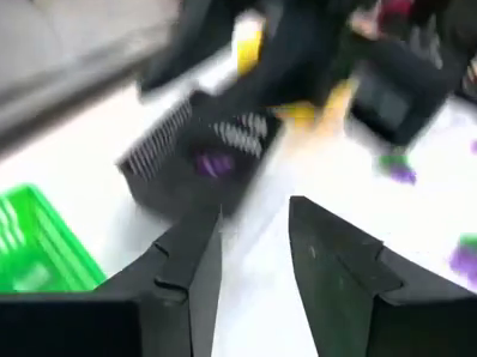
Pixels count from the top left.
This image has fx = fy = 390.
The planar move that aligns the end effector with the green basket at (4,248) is 7.1in left and 4.8in down.
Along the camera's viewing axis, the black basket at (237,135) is 17.3in out.
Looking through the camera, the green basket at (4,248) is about 11.8in away.
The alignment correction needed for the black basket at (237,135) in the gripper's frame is 0.3in right and 3.3in down.
